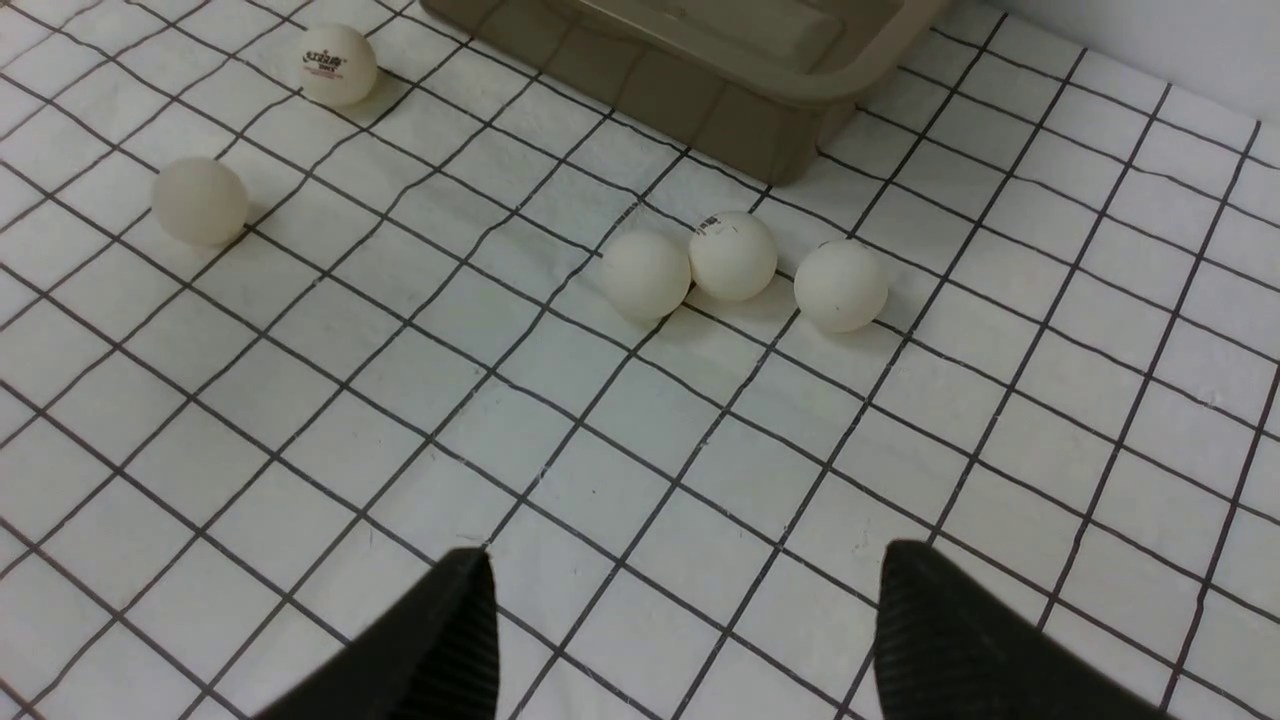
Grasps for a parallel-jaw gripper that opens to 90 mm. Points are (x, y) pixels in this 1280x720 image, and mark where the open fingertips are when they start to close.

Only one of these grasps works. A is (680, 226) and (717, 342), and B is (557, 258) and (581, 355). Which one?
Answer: A

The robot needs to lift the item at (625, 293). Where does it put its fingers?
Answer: [[591, 308], [779, 258]]

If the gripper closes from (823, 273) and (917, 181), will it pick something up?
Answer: No

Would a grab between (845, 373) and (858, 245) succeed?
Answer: Yes

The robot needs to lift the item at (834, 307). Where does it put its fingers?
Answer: [[830, 237], [838, 376]]

